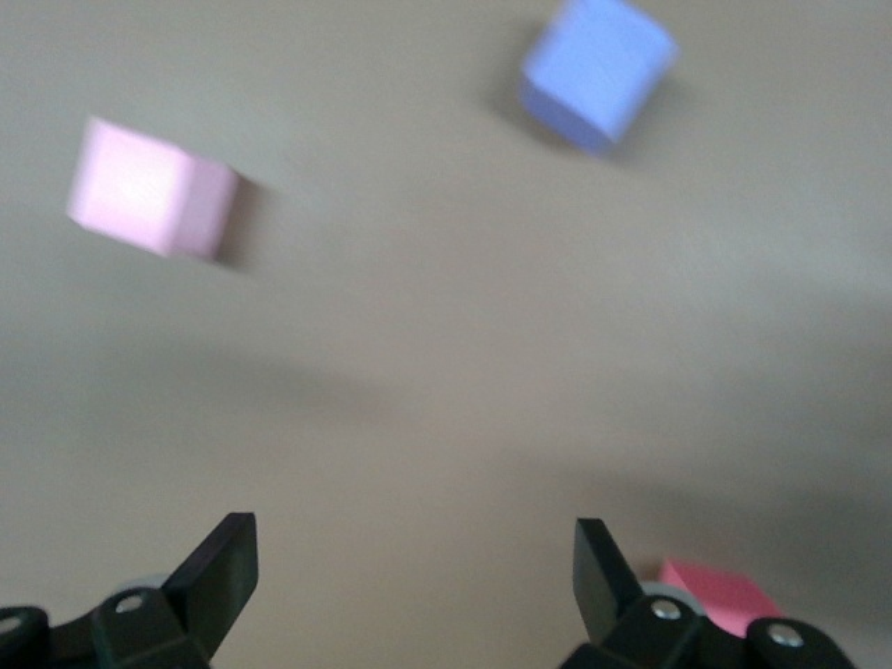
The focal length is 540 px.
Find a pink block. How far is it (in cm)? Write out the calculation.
Pixel: (151, 190)
Opposite edges: (134, 246), (171, 144)
Span in pixels = √((171 − 134)² + (246 − 144)²) = 109 px
Real span ≈ 6.6 cm
Depth = focal length × real span ÷ span in pixels = 540 × 6.6 ÷ 109 = 32.7 cm
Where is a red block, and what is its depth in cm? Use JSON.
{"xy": [718, 595], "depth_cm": 35.7}
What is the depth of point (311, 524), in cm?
40.5
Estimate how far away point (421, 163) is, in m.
0.37
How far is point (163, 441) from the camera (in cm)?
40.5
